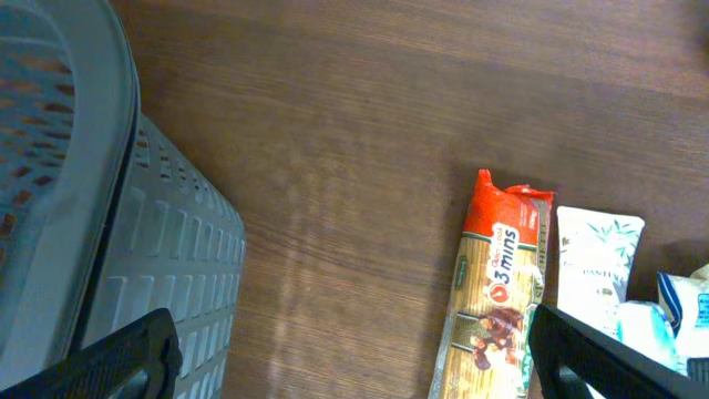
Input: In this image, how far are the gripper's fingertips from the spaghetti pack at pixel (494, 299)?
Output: 266 millimetres
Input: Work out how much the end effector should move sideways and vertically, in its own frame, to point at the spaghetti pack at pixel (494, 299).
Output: right 126 millimetres, down 150 millimetres
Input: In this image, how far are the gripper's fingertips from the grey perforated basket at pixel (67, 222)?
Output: 76 millimetres
